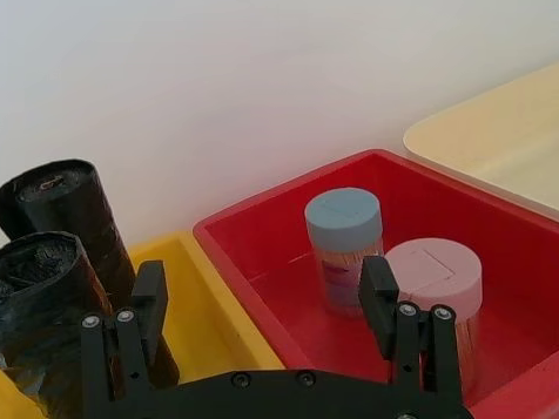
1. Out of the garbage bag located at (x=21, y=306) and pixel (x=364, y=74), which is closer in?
The garbage bag located at (x=21, y=306) is closest.
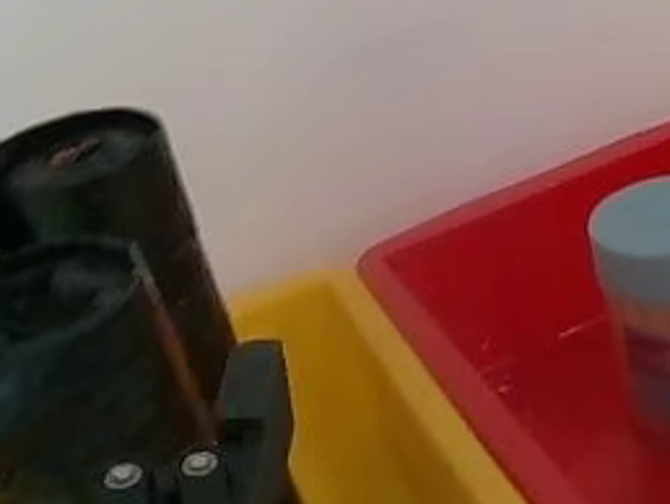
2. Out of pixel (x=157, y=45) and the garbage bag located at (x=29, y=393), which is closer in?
The garbage bag located at (x=29, y=393) is closest.
